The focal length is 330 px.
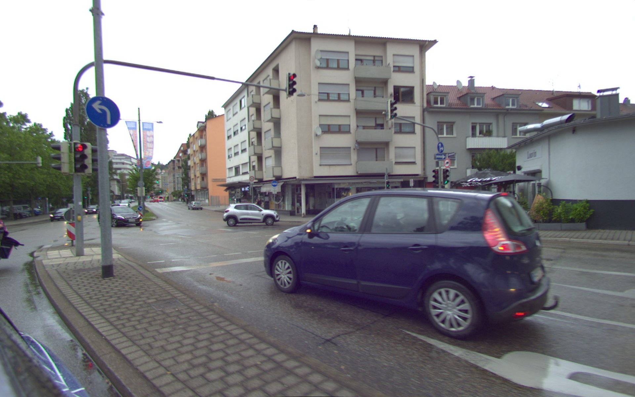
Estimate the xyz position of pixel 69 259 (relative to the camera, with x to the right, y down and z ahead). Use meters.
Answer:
(-6.37, 1.60, 8.67)

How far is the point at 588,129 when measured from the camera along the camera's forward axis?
13.2 metres

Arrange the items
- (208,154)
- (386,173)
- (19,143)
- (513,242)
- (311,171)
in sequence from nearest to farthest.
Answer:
(513,242) < (386,173) < (311,171) < (19,143) < (208,154)

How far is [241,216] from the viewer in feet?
69.6

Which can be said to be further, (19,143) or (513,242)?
(19,143)

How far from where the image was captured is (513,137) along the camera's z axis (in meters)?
33.8

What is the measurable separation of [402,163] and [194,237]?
22.2 m

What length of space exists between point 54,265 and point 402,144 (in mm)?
28625

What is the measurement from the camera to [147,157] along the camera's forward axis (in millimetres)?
36479

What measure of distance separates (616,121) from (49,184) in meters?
59.3

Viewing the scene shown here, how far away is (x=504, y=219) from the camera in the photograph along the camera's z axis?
340cm

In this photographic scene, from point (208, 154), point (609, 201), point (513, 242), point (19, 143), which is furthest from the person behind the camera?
point (208, 154)

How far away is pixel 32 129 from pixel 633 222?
203ft

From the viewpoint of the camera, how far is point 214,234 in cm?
1596

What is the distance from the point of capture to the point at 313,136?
30.1 meters

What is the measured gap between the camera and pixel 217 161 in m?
69.4

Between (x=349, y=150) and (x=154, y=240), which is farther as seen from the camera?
(x=349, y=150)

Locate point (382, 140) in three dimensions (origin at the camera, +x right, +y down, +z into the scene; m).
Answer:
(6.52, -5.13, 30.57)

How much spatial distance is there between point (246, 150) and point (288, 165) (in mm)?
14693

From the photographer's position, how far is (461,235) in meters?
3.49

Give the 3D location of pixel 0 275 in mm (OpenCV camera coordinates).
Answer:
(-6883, 1680, 7282)

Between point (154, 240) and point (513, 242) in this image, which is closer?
point (513, 242)

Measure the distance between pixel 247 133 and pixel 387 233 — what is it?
41.3m
